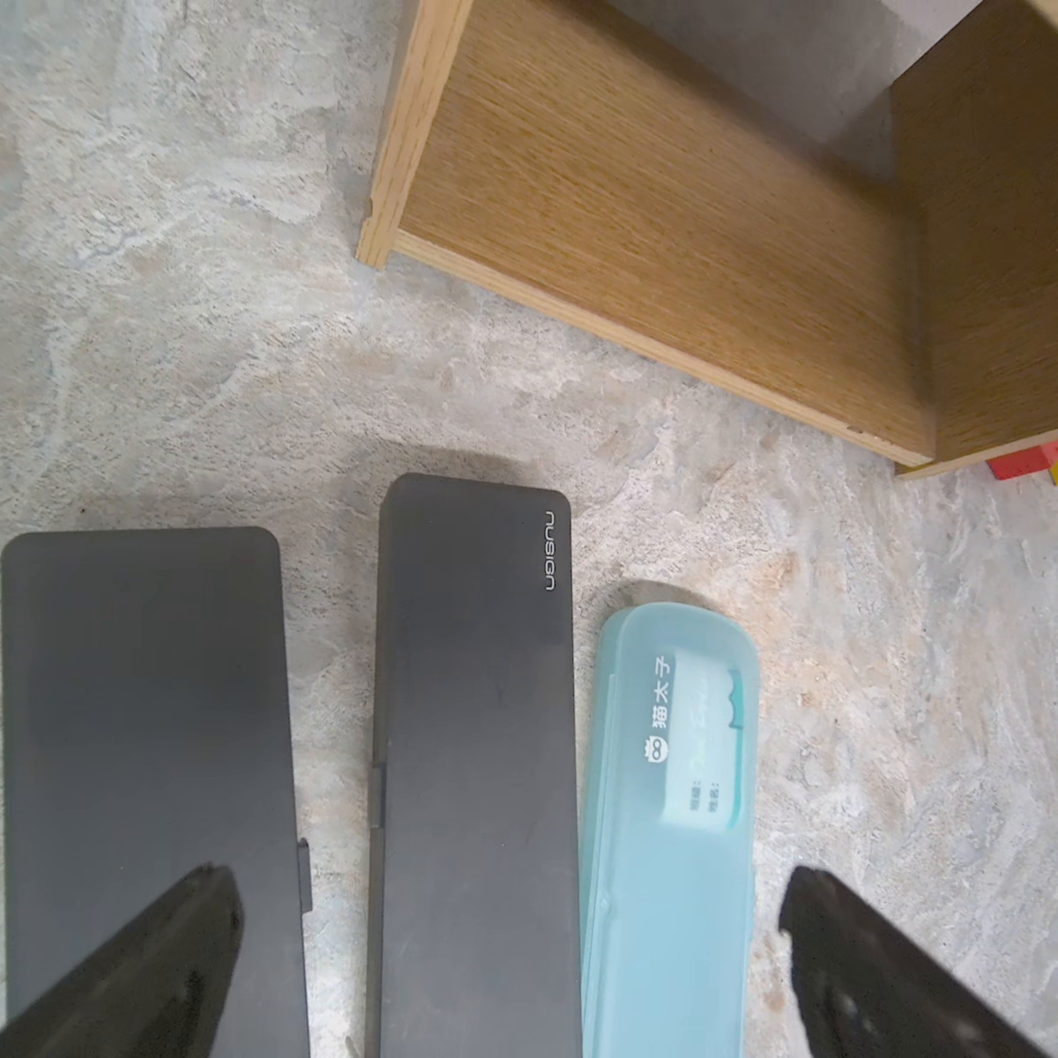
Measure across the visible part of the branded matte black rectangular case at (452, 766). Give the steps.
True size ≈ 6.9 cm
Opposite edges: (373, 766), (574, 766)
Apparent size = 574 − 373 = 201 px
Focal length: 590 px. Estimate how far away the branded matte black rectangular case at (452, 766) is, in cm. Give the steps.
Distance from the camera = focal length × true size / apparent size = 590 × 6.9 / 201 = 20.3 cm
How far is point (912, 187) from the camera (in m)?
0.354
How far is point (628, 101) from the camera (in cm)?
26.3
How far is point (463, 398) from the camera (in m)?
0.235
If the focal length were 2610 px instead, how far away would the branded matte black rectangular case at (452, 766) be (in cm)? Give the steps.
Distance from the camera = focal length × true size / apparent size = 2610 × 6.9 / 201 = 89.6 cm
